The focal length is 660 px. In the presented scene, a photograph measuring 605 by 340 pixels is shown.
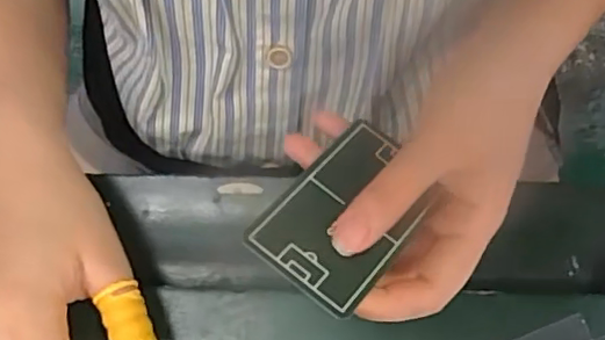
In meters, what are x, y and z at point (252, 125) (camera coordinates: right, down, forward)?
(-0.027, -0.024, 0.376)

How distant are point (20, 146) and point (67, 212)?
0.040 m

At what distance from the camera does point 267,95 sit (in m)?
0.367

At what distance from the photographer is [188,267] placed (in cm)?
34.1

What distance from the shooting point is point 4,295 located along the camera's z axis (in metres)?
0.280

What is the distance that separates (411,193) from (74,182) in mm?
161

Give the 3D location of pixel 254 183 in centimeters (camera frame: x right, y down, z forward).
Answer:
(-2.4, 0.8, 34.9)

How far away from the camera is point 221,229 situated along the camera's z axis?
0.345 metres

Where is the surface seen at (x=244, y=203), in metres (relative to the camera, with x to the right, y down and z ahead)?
(-0.030, 0.018, 0.347)

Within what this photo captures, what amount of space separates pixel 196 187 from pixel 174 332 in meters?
0.077

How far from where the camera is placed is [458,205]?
26.4cm

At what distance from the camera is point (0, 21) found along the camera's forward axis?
1.225 ft

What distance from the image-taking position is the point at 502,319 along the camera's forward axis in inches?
12.11

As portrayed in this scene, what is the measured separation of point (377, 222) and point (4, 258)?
0.161m

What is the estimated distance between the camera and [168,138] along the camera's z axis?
1.259 ft

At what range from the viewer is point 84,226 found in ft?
1.001
